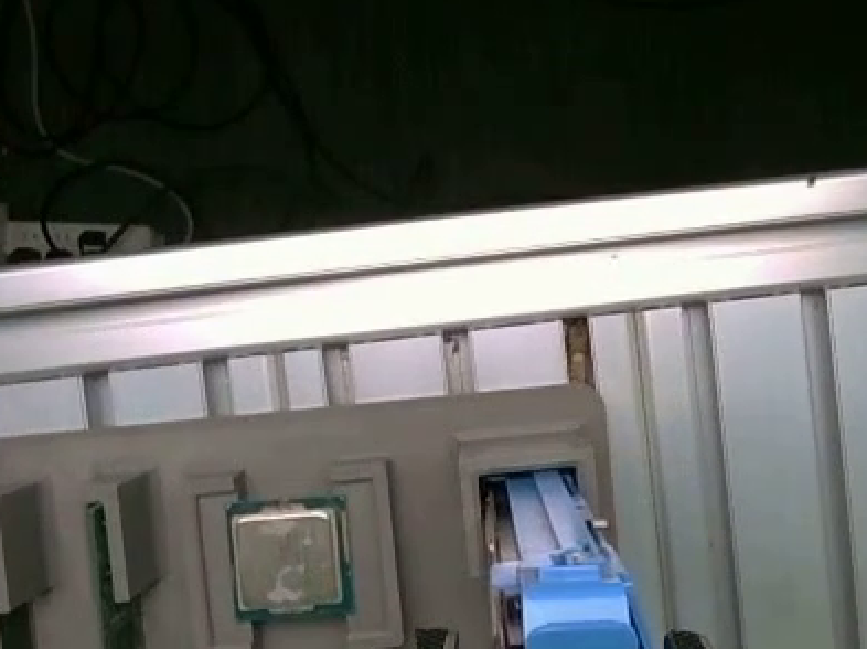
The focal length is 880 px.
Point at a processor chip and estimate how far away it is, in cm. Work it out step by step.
Position in the image: (285, 544)
Endpoints: (286, 503), (294, 617)
Span in the image = √((294 − 286)² + (617 − 503)²) = 114 px
Physical span ≈ 3.6 cm
Depth = focal length × physical span / span in the image = 880 × 3.6 / 114 = 27.8 cm
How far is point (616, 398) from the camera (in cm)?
28.9
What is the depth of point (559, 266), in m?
0.288
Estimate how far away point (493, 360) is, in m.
0.287
